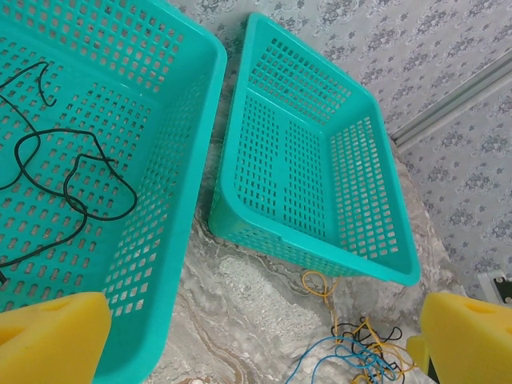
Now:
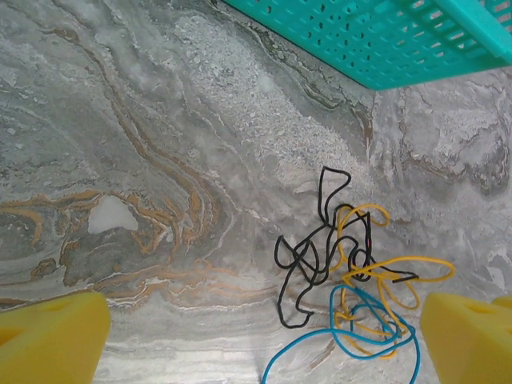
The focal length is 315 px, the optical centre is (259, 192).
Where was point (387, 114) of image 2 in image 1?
[341, 289]
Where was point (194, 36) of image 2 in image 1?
[229, 270]
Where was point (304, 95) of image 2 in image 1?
[290, 290]
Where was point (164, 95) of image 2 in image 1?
[217, 311]
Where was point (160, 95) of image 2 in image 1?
[215, 312]
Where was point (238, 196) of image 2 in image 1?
[260, 366]
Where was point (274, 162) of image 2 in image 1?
[277, 339]
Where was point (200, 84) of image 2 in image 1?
[234, 299]
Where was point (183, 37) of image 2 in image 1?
[224, 273]
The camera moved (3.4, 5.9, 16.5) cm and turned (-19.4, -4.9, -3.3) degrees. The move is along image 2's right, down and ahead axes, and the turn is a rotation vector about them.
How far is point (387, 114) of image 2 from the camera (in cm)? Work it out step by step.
Match in image 1: (341, 289)
Lens distortion: small
With the camera's turn undone = (341, 289) rotated by (19.4, 4.9, 3.3) degrees = (363, 186)
Disparity in y = 186 - 114 = 72 px
Pixels from centre = 186 - 192 = -6 px
Depth = (focal length * move down - pixels from centre * move ahead) / disparity = (315 * 5.9 - (-6) * 16.5) / 72 = (1858.5 - (-99)) / 72 = 1957.5 / 72 = 27.2 cm
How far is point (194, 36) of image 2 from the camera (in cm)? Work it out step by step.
Match in image 1: (229, 270)
Lens distortion: small
With the camera's turn undone = (229, 270) rotated by (19.4, 4.9, 3.3) degrees = (255, 161)
Disparity in y = 161 - 36 = 125 px
Pixels from centre = 161 - 192 = -31 px
Depth = (focal length * move down - pixels from centre * move ahead) / disparity = (315 * 5.9 - (-31) * 16.5) / 125 = (1858.5 - (-511.5)) / 125 = 2370 / 125 = 19.0 cm
